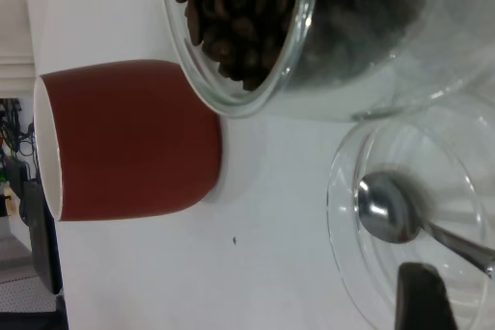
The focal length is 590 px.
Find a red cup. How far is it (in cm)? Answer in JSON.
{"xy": [128, 138], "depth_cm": 30.8}
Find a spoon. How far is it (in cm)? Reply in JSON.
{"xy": [392, 206], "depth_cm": 21.2}
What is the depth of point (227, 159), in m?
0.340
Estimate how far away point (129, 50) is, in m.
0.476
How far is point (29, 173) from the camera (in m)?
1.760
